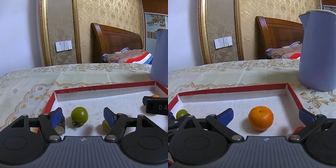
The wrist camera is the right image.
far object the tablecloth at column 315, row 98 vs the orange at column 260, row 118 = tablecloth
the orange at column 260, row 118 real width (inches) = 1.6
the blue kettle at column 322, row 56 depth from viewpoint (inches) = 9.0
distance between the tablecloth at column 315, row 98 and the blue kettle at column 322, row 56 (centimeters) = 11.3
